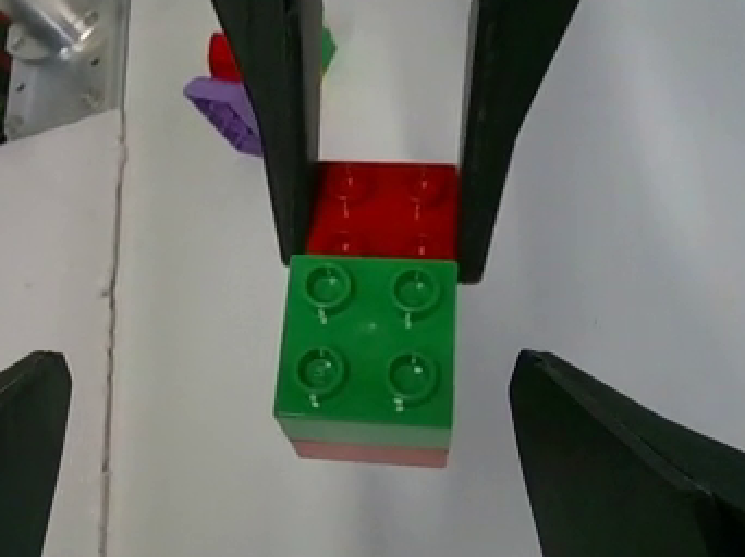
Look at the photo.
[request] If the purple lego at (x=223, y=103) got shoved away from the red studded plastic brick at (x=377, y=207), would it move to the right from the camera's view?
A) no B) yes
[reply] A) no
[request] If the purple lego at (x=223, y=103) is going to bump into the red studded plastic brick at (x=377, y=207) by moving sideways, it has to move which way in the picture, right or left?
A) right B) left
[reply] A) right
[request] Towing the red studded plastic brick at (x=377, y=207) and the purple lego at (x=223, y=103) away from the lens together, is the red studded plastic brick at (x=377, y=207) the trailing one?
A) yes B) no
[reply] A) yes
